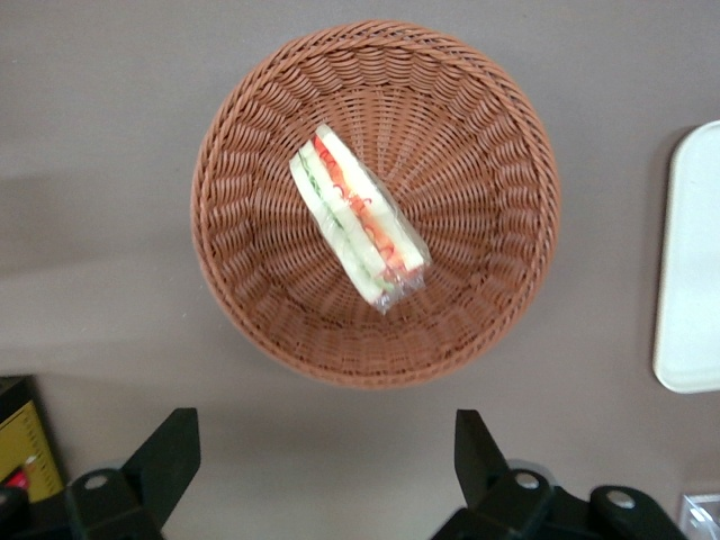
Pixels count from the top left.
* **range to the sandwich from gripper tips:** 16.5 cm
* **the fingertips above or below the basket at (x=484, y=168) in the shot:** Below
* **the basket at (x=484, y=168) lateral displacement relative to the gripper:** Right 11.7 cm
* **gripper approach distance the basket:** 22.9 cm
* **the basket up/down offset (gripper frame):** Up 10.8 cm
